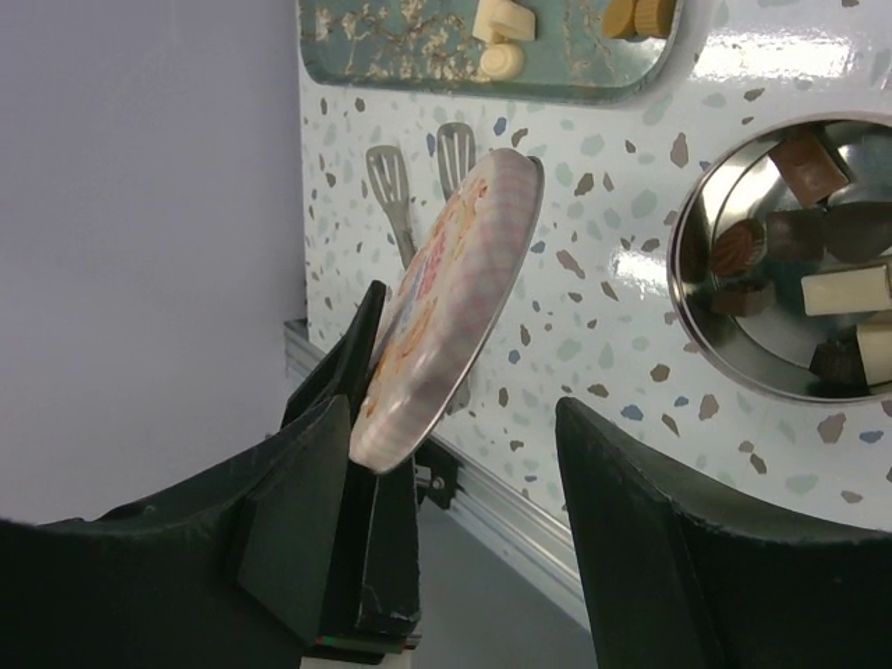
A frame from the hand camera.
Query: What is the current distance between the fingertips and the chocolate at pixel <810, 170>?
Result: 24.0 cm, roughly.
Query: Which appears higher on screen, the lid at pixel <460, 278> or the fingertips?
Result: In the camera image, the lid at pixel <460, 278> appears higher than the fingertips.
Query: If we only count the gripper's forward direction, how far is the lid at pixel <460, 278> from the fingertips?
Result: Around 3.2 cm forward.
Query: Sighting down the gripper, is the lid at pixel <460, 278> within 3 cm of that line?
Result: yes
